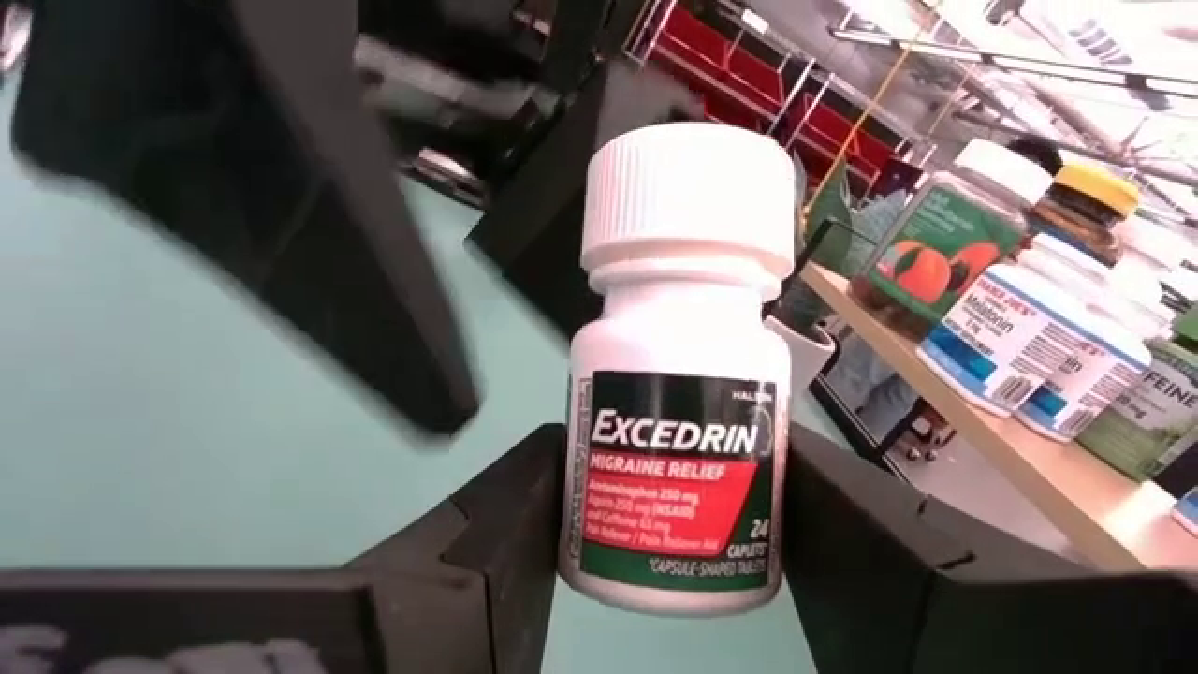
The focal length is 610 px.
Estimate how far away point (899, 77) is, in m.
4.390
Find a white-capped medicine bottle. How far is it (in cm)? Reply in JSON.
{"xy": [680, 364], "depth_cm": 8.2}
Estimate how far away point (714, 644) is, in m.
0.286
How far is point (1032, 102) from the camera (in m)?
4.333
